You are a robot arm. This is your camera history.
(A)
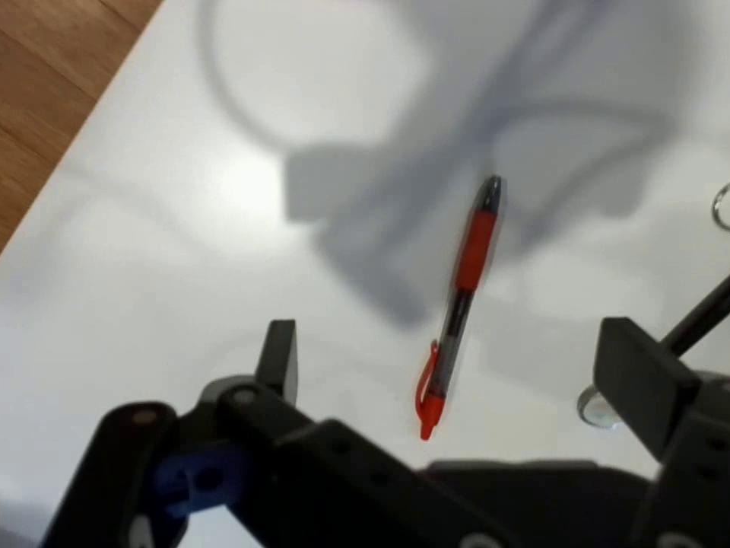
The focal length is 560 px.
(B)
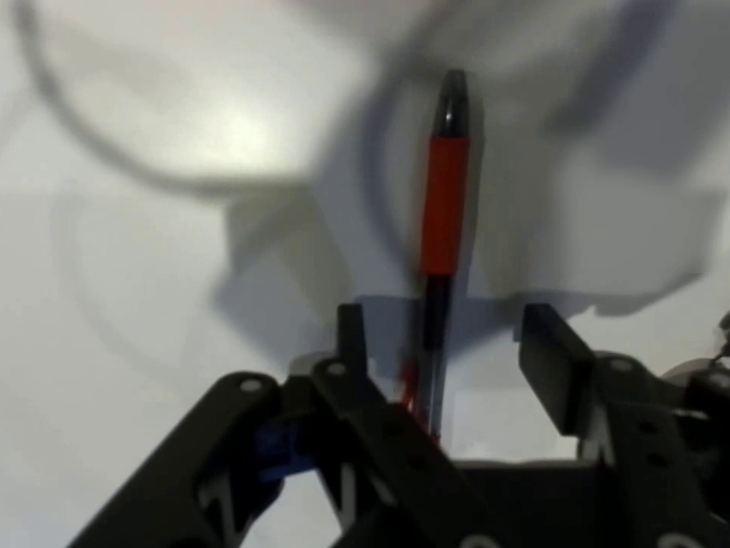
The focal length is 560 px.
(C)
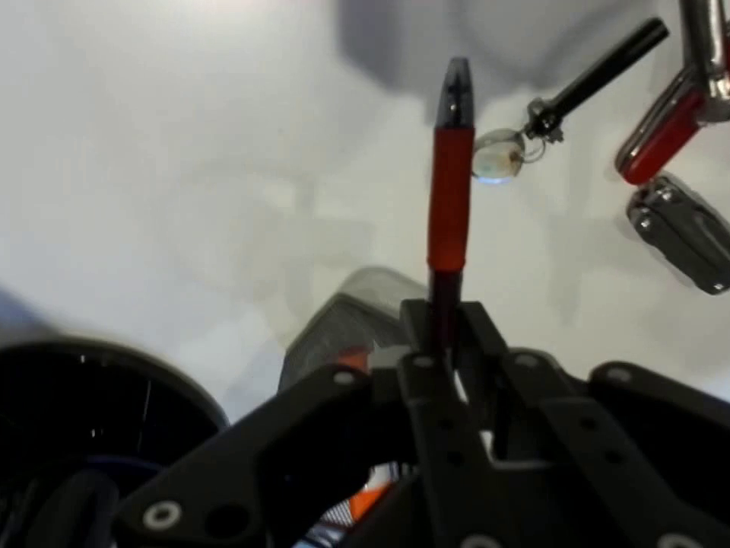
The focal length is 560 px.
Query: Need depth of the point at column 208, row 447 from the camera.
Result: 9.8 cm
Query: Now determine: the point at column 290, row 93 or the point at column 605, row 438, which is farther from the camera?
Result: The point at column 290, row 93
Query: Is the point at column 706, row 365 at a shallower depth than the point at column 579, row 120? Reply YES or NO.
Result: NO
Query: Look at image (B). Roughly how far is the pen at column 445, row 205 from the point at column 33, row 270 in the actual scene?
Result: 13.6 cm
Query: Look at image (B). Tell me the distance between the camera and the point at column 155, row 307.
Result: 19.0 cm
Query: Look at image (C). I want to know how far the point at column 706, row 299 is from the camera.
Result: 40.0 cm
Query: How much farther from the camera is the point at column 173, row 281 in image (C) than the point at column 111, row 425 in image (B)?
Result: 14.9 cm
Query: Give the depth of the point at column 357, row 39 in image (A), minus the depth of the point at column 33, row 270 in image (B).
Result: 8.0 cm
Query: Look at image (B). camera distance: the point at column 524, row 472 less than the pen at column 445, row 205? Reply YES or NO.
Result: YES
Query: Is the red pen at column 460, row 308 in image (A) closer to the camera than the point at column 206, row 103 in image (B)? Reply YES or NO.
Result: NO
